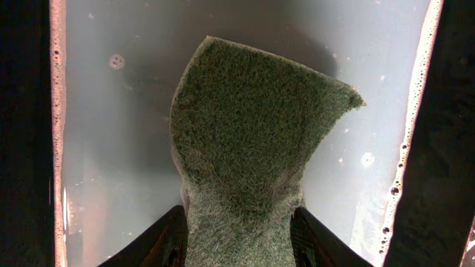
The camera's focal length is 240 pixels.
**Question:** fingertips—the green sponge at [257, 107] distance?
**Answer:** Approximately 0.045 m

